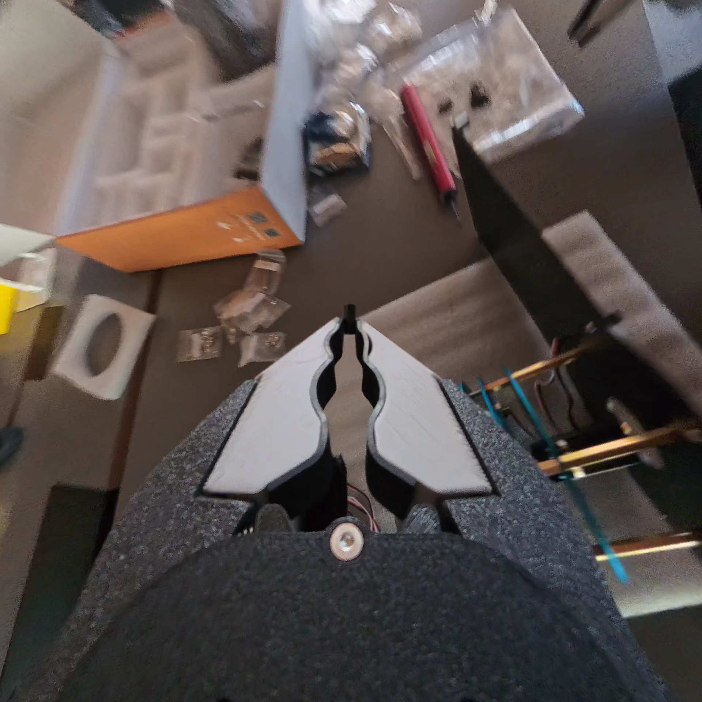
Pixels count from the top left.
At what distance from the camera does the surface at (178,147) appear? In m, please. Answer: It's 0.354 metres away.
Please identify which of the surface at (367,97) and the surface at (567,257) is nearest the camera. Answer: I'd say the surface at (567,257).
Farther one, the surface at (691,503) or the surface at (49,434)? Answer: That's the surface at (49,434).
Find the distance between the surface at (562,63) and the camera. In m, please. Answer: About 0.312 metres from the camera.
